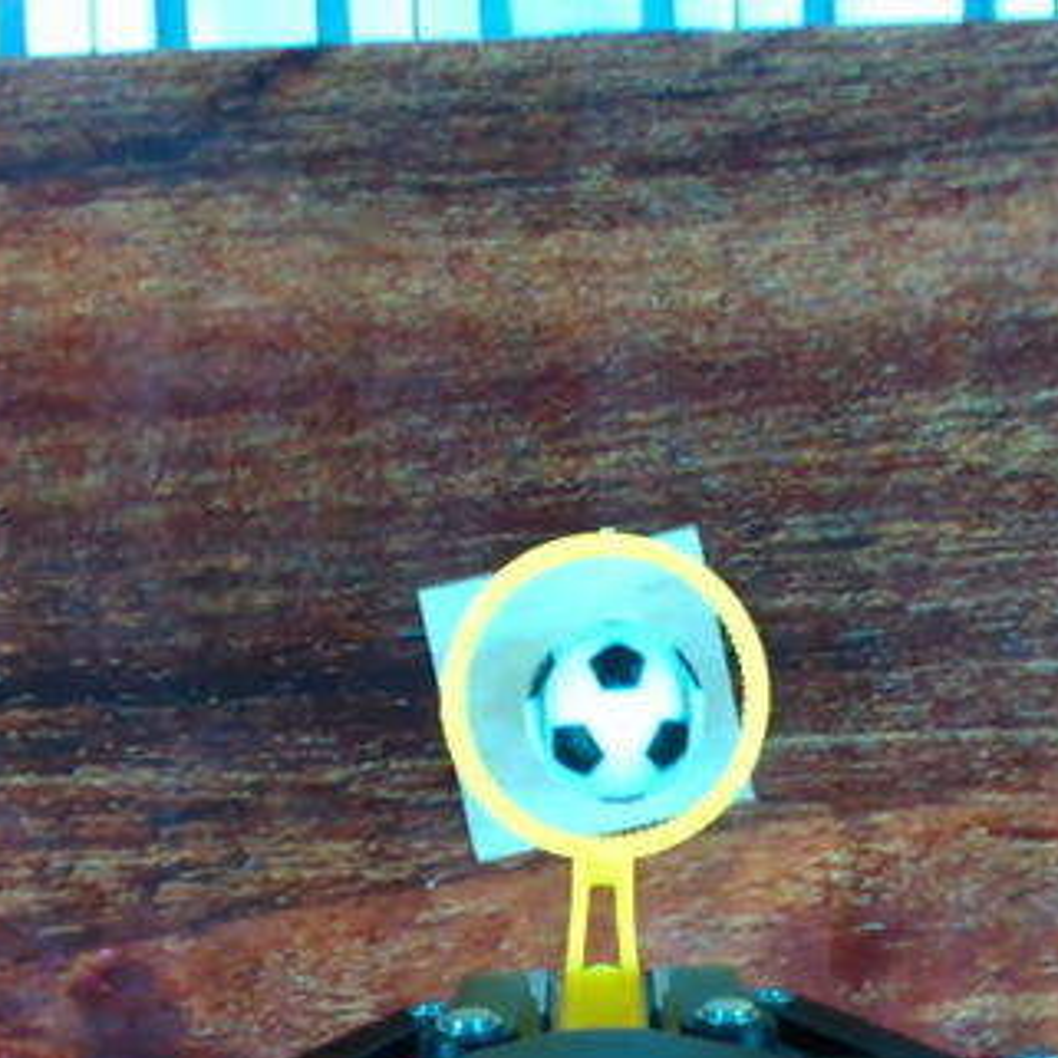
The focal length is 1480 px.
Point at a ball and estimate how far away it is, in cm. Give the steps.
Location: (614, 706)
Edges: (552, 772), (677, 647)
Size in the image = √((677 - 552)² + (772 - 647)²) = 177 px
True size ≈ 3.4 cm
Distance = focal length · true size / size in the image = 1480 · 3.4 / 177 = 28.4 cm
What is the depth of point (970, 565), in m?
0.37
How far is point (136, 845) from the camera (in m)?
0.37
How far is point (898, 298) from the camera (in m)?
0.37
